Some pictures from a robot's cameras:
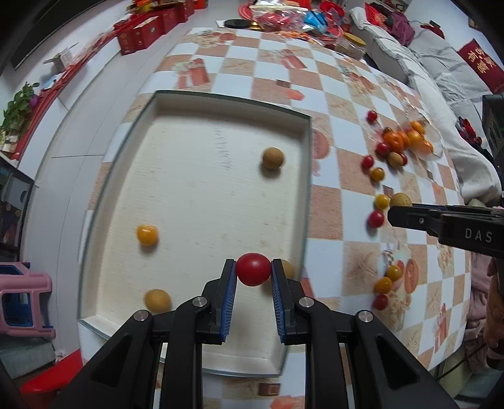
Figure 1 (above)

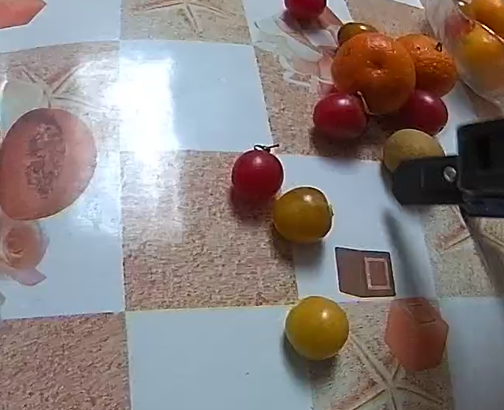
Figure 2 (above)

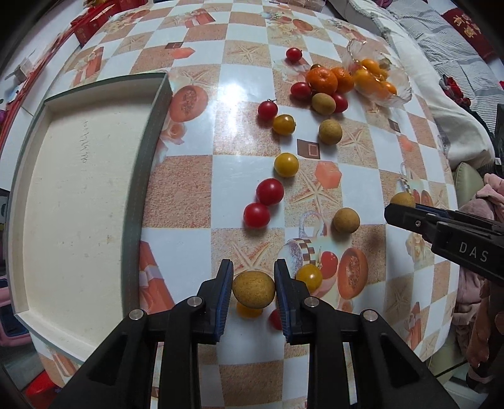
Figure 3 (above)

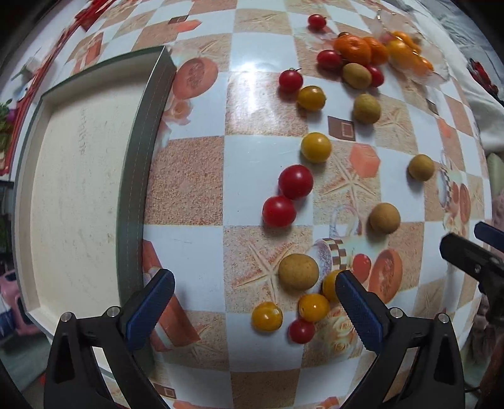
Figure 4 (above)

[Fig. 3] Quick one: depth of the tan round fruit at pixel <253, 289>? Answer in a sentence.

The camera depth at the tan round fruit at pixel <253, 289> is 10.6 cm.

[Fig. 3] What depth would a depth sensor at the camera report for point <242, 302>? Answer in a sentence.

In camera coordinates, point <242, 302> has a depth of 10.8 cm.

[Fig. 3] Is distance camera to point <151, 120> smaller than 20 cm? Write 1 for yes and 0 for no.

1

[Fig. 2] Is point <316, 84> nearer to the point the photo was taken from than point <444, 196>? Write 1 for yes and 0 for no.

0

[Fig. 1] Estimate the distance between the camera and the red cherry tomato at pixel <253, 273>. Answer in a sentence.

Looking through the camera, the red cherry tomato at pixel <253, 273> is about 10.4 cm away.

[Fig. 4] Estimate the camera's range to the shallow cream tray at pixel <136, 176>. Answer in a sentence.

The shallow cream tray at pixel <136, 176> is at a depth of 11.1 cm.

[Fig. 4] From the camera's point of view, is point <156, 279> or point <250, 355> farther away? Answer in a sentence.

Comparing point <156, 279> and point <250, 355>, the more distant object is point <250, 355>.

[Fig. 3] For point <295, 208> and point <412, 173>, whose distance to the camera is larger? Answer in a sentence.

Comparing point <295, 208> with point <412, 173>, the object at greater depth is point <412, 173>.

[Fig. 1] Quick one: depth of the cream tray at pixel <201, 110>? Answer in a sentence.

The cream tray at pixel <201, 110> appears at a camera distance of 22.5 cm.

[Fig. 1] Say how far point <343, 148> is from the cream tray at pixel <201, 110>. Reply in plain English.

Straight-line distance, point <343, 148> to the cream tray at pixel <201, 110>: 20.4 cm.

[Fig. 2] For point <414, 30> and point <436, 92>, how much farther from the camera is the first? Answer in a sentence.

The difference in camera distance, point <414, 30> minus point <436, 92>, is 4.9 cm.

